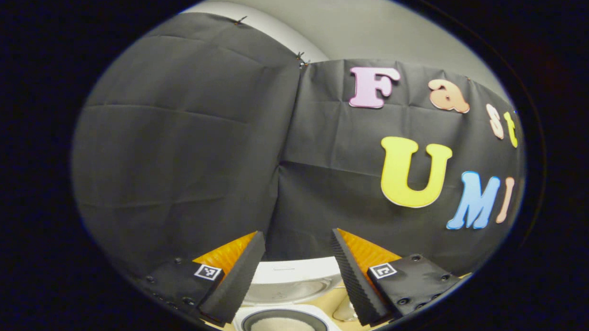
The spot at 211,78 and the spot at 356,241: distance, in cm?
That's roughly 76.0cm.
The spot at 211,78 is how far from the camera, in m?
I'd say 0.489m.
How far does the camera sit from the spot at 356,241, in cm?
That's 10.9cm.
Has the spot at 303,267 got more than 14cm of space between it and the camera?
yes
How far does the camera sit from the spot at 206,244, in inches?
Close to 22.5in.
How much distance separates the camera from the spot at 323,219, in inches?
The depth is 29.0in.
